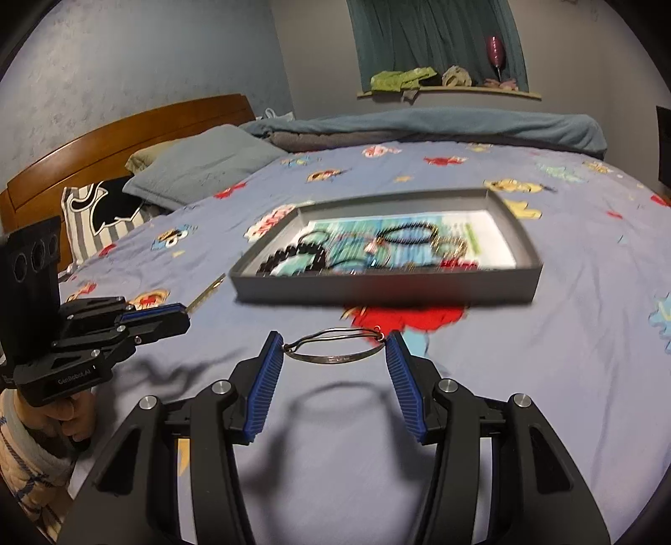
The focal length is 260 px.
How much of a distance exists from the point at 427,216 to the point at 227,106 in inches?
66.91

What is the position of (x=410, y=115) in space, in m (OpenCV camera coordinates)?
(0.342, -0.694, 0.926)

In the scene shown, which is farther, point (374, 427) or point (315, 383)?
point (315, 383)

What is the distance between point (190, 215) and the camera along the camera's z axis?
0.61 m

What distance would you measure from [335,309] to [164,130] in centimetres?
143.6

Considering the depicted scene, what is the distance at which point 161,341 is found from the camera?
0.742 ft

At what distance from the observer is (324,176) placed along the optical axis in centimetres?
67.2

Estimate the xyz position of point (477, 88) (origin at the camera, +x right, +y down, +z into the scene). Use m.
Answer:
(1.189, -1.524, 1.432)

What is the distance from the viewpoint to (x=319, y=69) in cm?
180.7

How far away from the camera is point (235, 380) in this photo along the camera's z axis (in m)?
0.08

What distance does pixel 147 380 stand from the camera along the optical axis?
0.18 meters

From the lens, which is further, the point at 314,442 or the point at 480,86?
the point at 480,86

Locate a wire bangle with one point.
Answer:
(334, 346)

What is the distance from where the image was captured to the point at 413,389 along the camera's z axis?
0.250 feet

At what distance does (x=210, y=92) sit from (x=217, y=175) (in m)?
1.07

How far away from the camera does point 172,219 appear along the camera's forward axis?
631 mm

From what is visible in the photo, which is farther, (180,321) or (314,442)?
(180,321)

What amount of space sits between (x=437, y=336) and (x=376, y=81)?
2.30 m
